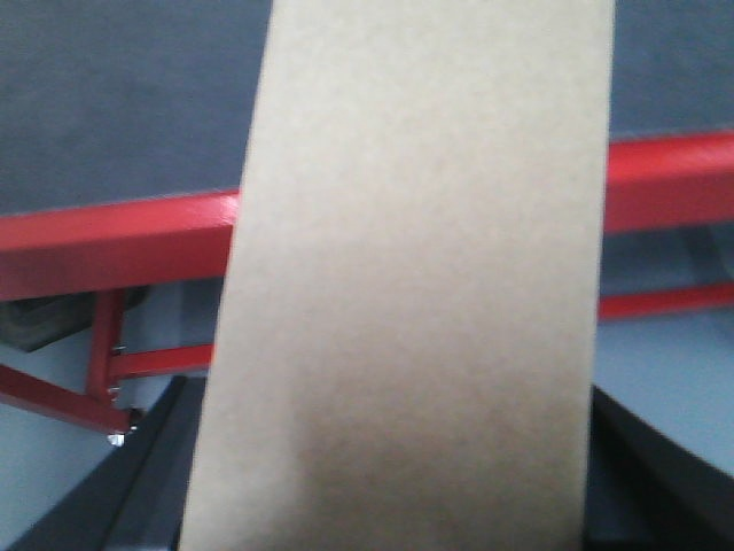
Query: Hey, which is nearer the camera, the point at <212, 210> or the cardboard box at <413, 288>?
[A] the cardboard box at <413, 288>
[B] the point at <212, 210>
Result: A
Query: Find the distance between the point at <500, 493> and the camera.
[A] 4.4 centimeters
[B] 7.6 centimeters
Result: B
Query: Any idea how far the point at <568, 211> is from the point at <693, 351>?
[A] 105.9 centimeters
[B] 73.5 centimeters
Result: A
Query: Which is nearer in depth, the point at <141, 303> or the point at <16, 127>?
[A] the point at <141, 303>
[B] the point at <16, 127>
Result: B
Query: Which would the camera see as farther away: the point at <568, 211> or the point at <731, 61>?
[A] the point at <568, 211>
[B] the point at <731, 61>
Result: B
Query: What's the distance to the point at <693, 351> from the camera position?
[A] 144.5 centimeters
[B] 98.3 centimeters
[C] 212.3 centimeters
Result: B
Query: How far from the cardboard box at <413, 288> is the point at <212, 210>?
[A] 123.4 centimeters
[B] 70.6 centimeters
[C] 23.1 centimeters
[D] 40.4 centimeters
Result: D
